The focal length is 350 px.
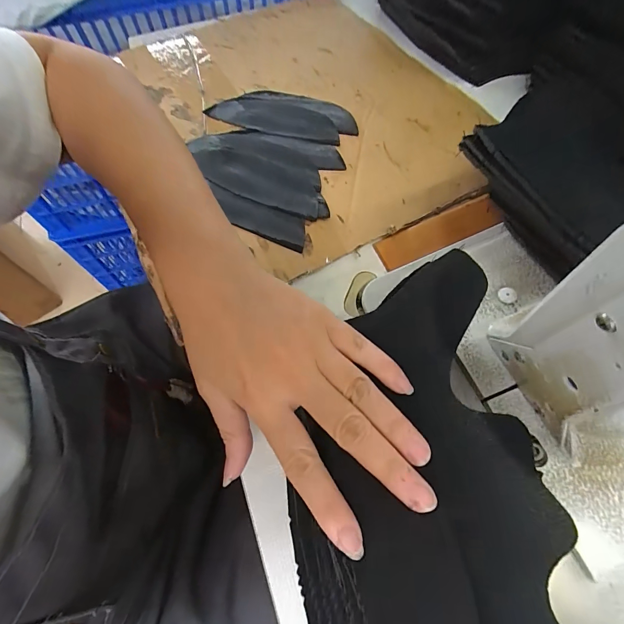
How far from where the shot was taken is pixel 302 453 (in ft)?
0.544

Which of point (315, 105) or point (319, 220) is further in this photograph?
point (315, 105)

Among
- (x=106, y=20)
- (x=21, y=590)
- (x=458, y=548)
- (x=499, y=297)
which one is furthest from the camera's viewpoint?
(x=106, y=20)

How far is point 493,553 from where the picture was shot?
0.153m

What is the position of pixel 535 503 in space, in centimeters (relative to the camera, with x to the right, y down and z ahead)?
(10.3, 8.8, 16.1)

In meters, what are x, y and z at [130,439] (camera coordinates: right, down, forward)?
(-0.173, 0.122, 0.334)

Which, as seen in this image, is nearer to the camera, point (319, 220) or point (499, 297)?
point (499, 297)

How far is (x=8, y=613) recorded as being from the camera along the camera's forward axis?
17.1cm

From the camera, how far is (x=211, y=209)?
0.677ft

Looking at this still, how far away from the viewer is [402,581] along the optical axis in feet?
0.486

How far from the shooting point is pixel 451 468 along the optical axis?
0.169m

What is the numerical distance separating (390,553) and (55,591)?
188mm

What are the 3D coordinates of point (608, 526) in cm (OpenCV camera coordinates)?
(15.4, 11.1, 18.2)

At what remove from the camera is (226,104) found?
0.362m

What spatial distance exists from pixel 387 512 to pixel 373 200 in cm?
23.6

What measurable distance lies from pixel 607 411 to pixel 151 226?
247 millimetres

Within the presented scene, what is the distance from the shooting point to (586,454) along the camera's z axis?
7.48 inches

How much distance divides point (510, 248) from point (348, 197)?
0.134m

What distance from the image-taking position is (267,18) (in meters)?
0.411

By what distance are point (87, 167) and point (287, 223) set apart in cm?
14.7

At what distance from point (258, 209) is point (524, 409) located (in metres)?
0.245

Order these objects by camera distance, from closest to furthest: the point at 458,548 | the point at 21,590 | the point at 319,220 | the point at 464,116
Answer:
the point at 458,548
the point at 21,590
the point at 319,220
the point at 464,116

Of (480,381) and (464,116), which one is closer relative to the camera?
(480,381)
